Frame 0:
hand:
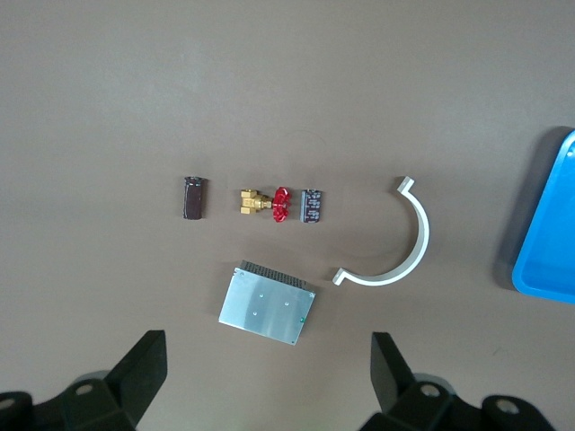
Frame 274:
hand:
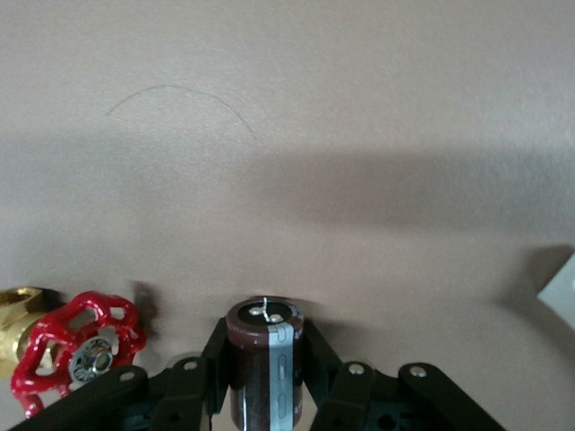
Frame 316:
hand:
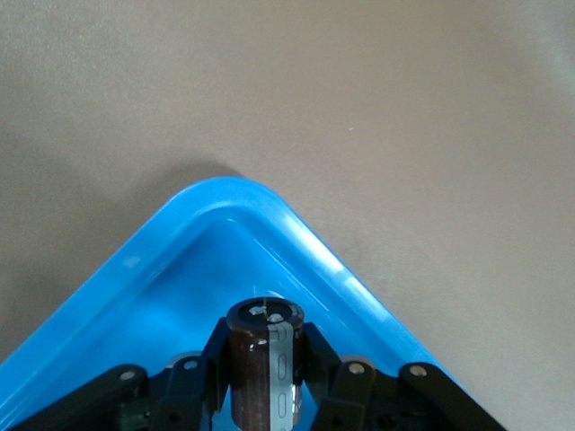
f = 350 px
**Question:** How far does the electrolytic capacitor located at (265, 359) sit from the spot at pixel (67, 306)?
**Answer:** ~8.7 cm

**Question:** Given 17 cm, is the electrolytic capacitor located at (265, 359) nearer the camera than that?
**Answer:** Yes

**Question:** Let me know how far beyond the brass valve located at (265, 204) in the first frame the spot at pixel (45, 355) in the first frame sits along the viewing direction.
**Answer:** ~10.0 cm

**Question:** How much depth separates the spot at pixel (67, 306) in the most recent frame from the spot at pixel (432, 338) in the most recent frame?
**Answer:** ~9.1 cm

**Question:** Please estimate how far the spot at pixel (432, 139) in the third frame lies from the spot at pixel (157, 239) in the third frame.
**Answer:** ~16.6 cm

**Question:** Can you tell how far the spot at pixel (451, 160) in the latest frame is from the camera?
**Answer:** ~21.6 cm

